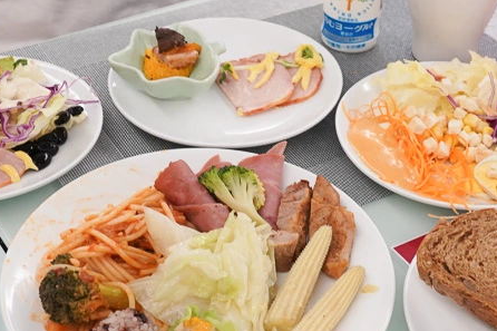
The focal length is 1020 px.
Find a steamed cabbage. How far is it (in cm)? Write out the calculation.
Pixel: (215, 279)
Edge pixels: (136, 294), (274, 266)
Apparent size = sqrt((274 - 136)^2 + (294 - 266)^2) = 141 px
True size ≈ 8.1 cm
Distance = focal length * true size / apparent size = 1020 * 8.1 / 141 = 58.6 cm
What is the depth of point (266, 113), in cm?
77.0
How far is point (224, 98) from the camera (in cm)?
79.2
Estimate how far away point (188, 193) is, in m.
0.65
